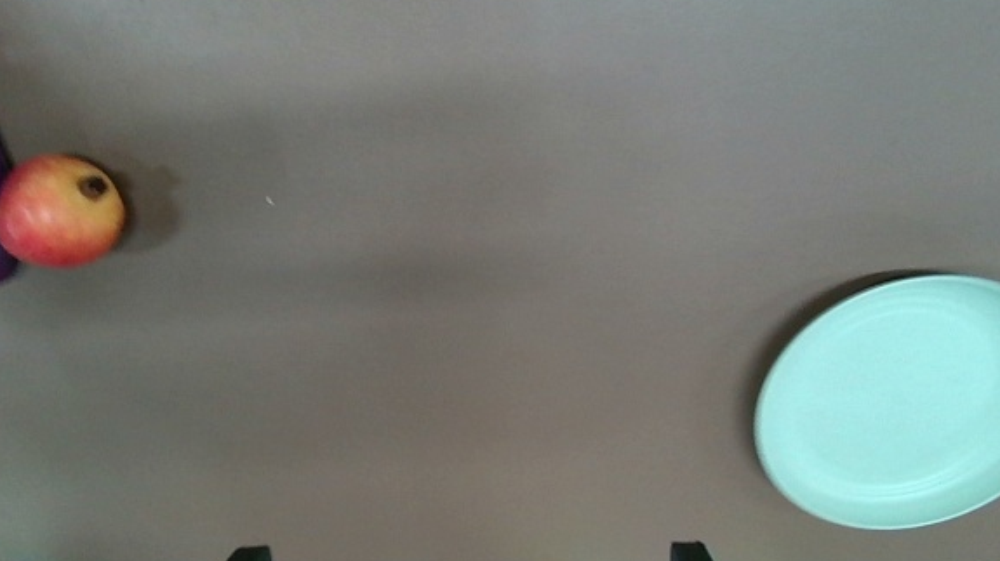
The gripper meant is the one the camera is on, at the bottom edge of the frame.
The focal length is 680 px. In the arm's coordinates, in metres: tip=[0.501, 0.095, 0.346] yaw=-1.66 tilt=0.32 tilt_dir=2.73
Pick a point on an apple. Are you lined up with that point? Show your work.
Apple: at (58, 211)
Spot straight below the gripper: (546, 197)
Offset right in the image ≈ -0.314 m
Offset up in the image ≈ 0.006 m, after correcting for the viewing angle (in raw pixels, the point is below the landing spot)
Image right, in the arm's axes = (cos(yaw), sin(yaw)) = (cos(-1.66), sin(-1.66)) = (-0.089, -0.996)
Image up, in the arm's axes = (-sin(yaw), cos(yaw)) = (0.996, -0.089)
Move = offset right × image right + offset up × image up = -0.314 × (-0.089, -0.996) + 0.006 × (0.996, -0.089) = (0.034, 0.312) m
New position = tip + move = (0.501, 0.095) + (0.034, 0.312) = (0.535, 0.407) m
Length of the move = √(0.034² + 0.312²) = 0.314 m
Lined up (within 0.02 m)? 0.314 ≥ 0.02, so no
